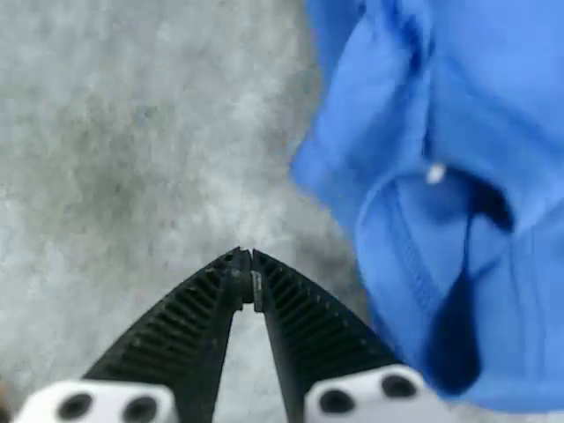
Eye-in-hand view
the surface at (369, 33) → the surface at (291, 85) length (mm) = 28
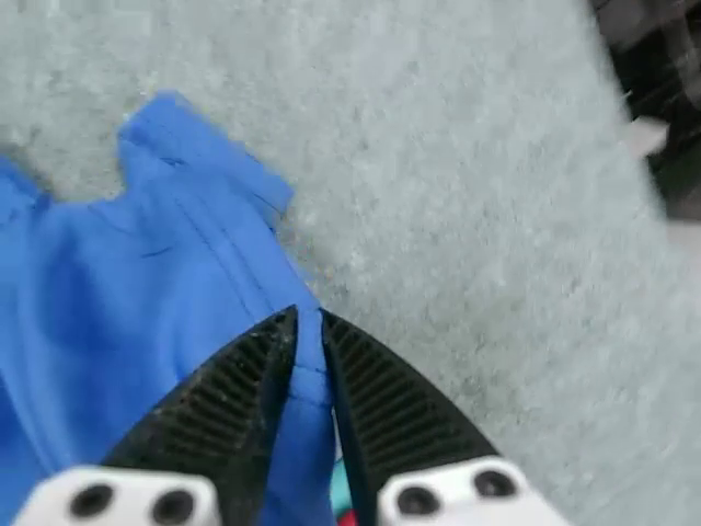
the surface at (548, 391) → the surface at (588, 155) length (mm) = 123
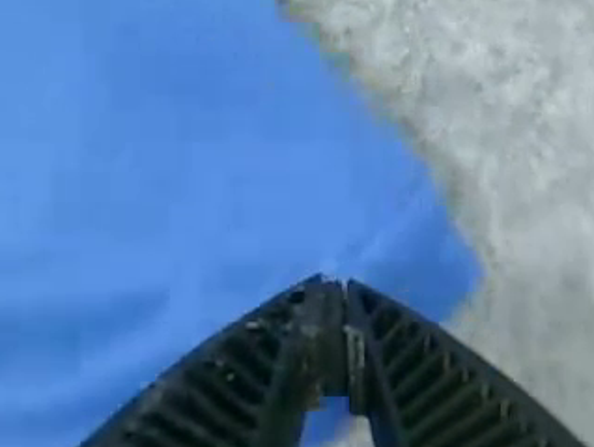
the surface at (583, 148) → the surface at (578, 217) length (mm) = 15
